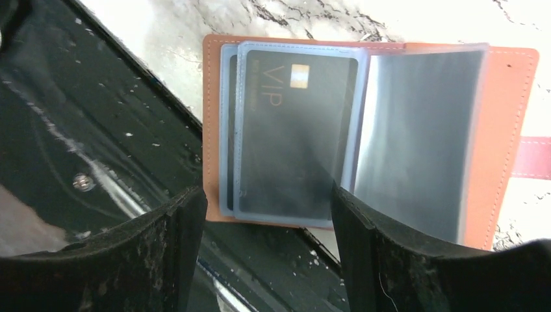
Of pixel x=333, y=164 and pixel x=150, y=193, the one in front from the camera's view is pixel x=333, y=164.
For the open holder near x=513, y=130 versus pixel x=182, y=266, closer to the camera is pixel x=182, y=266.
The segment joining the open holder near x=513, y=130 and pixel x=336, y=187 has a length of 9.3 cm.
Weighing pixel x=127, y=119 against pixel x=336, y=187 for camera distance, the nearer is pixel x=336, y=187.
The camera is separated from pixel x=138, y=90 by 16.4 cm.
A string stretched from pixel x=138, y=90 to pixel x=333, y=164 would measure 11.9 cm.
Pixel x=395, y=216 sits 15.3 cm from the camera.
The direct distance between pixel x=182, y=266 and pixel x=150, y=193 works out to 7.8 cm.
